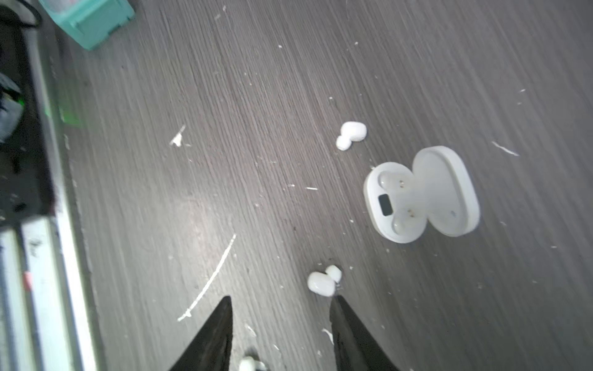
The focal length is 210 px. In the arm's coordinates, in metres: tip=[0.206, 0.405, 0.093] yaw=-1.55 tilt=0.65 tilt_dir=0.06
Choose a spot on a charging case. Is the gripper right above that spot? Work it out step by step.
Charging case: at (427, 194)
Where the gripper would land: (284, 270)
Gap right in the picture ≈ 0.108 m
Gap up in the picture ≈ 0.055 m
Picture right, in the arm's axes = (cos(yaw), sin(yaw)) = (cos(-1.55), sin(-1.55)) = (0.021, -1.000)
Picture up, in the arm's axes = (-sin(yaw), cos(yaw)) = (1.000, 0.021)
Move = gap right × picture right + gap up × picture up = 0.108 × (0.021, -1.000) + 0.055 × (1.000, 0.021) = (0.057, -0.107) m
Goal = tip + move = (0.206, 0.405) + (0.057, -0.107) = (0.263, 0.298) m
Length of the move = √(0.057² + (-0.107)²) = 0.121 m
Lined up (within 0.02 m)? 0.121 ≥ 0.02, so no
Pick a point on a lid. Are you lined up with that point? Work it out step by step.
Lid: at (443, 182)
Where the gripper would land: (284, 270)
Gap right in the picture ≈ 0.109 m
Gap up in the picture ≈ 0.060 m
Picture right, in the arm's axes = (cos(yaw), sin(yaw)) = (cos(-1.55), sin(-1.55)) = (0.021, -1.000)
Picture up, in the arm's axes = (-sin(yaw), cos(yaw)) = (1.000, 0.021)
Move = gap right × picture right + gap up × picture up = 0.109 × (0.021, -1.000) + 0.060 × (1.000, 0.021) = (0.062, -0.108) m
Goal = tip + move = (0.206, 0.405) + (0.062, -0.108) = (0.268, 0.297) m
Length of the move = √(0.062² + (-0.108)²) = 0.125 m
Lined up (within 0.02 m)? 0.125 ≥ 0.02, so no
